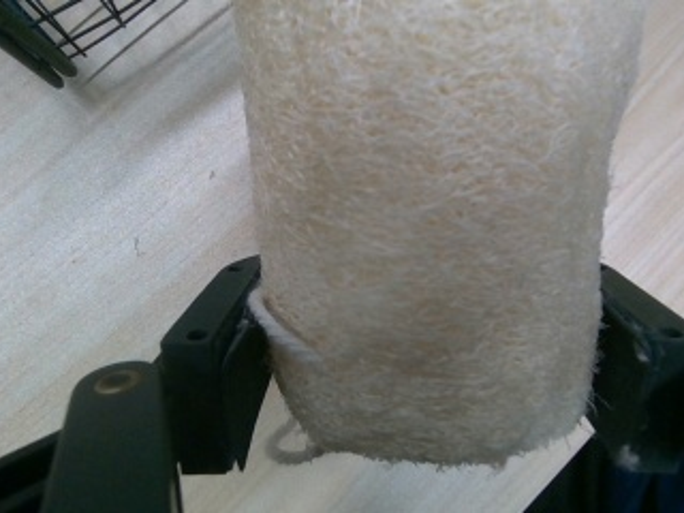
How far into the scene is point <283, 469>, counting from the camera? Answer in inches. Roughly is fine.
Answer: 6
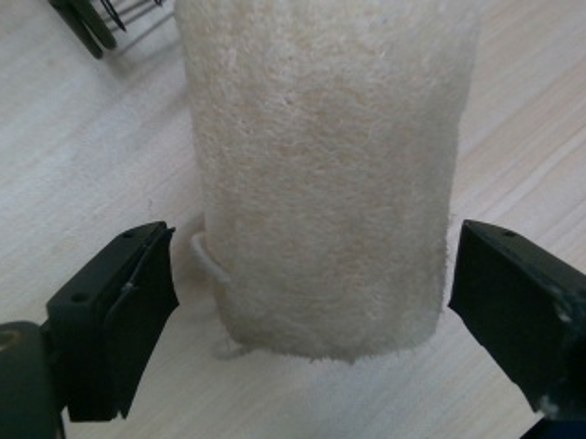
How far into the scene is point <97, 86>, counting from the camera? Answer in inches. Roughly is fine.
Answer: 5
